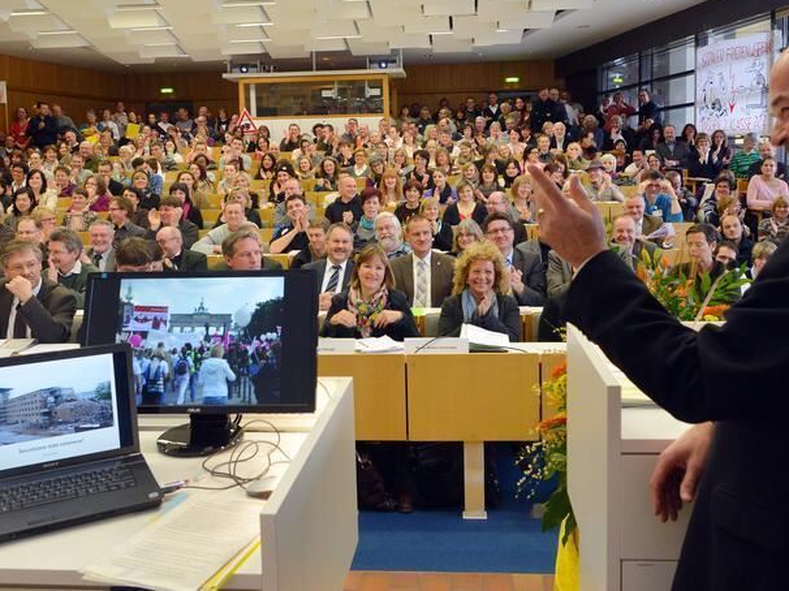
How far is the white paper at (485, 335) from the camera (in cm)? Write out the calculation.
Edges: (460, 331), (510, 345)
Actual size ≈ 22.5 cm
Apparent size = √((510 − 460)² + (345 − 331)²) = 52 px
Focal length ≈ 870 px
Distance from the camera = focal length × actual size ÷ apparent size = 870 × 22.5 ÷ 52 = 376.4 cm
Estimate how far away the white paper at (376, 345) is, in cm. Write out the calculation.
Edges: (355, 345), (404, 346)
Actual size ≈ 21.0 cm
Apparent size = √((404 − 355)² + (346 − 345)²) = 49 px
Distance from the camera = focal length × actual size ÷ apparent size = 870 × 21.0 ÷ 49 = 372.9 cm
